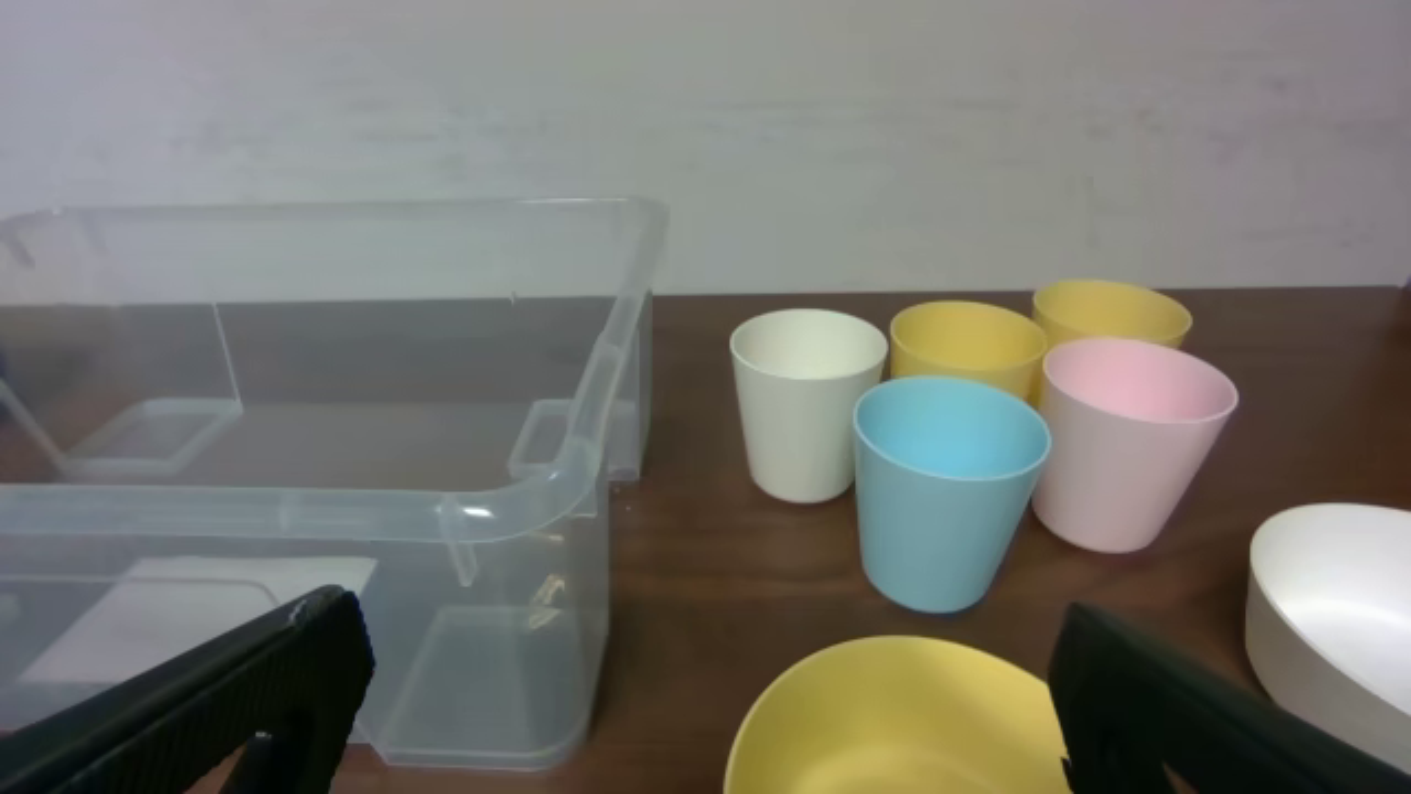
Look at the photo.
> Using a camera-centered coordinate system with x right, y forward, z up, where is the cup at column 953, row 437, in inches?
(4.5, 12.6, -0.8)
